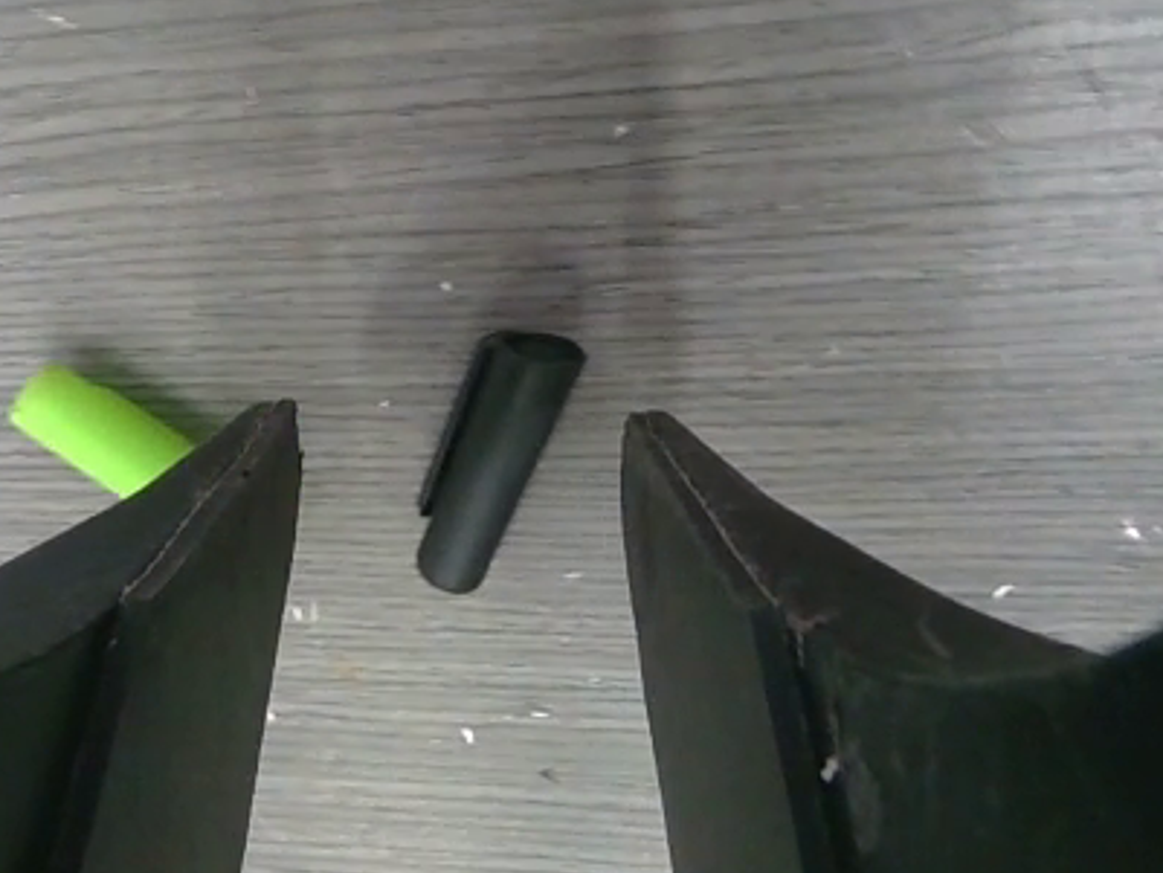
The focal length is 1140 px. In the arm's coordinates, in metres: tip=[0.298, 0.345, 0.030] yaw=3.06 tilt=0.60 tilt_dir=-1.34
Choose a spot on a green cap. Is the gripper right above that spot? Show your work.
Green cap: at (73, 416)
Spot straight below the gripper: (471, 409)
Error right in the picture ~ -0.059 m
Error up in the picture ~ -0.005 m
Picture right, in the arm's axes = (cos(yaw), sin(yaw)) = (cos(3.06), sin(3.06)) = (-0.997, 0.082)
Picture up, in the arm's axes = (-sin(yaw), cos(yaw)) = (-0.082, -0.997)
Move = error right * picture right + error up * picture up = -0.059 * (-0.997, 0.082) + (-0.005) * (-0.082, -0.997) = (0.059, 0.000) m
Target = tip + move = (0.298, 0.345) + (0.059, 0.000) = (0.357, 0.345) m
Length of the move = sqrt(0.059**2 + 0.000**2) = 0.059 m
Lined up (within 0.02 m)? 0.059 >= 0.02, so no
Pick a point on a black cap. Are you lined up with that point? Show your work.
Black cap: at (511, 398)
Spot straight below the gripper: (471, 409)
Error right in the picture ~ 0.006 m
Error up in the picture ~ 0.002 m
Picture right, in the arm's axes = (cos(yaw), sin(yaw)) = (cos(3.06), sin(3.06)) = (-0.997, 0.082)
Picture up, in the arm's axes = (-sin(yaw), cos(yaw)) = (-0.082, -0.997)
Move = error right * picture right + error up * picture up = 0.006 * (-0.997, 0.082) + 0.002 * (-0.082, -0.997) = (-0.006, -0.002) m
Target = tip + move = (0.298, 0.345) + (-0.006, -0.002) = (0.292, 0.343) m
Length of the move = sqrt((-0.006)**2 + (-0.002)**2) = 0.006 m
Lined up (within 0.02 m)? 0.006 < 0.02, so yes
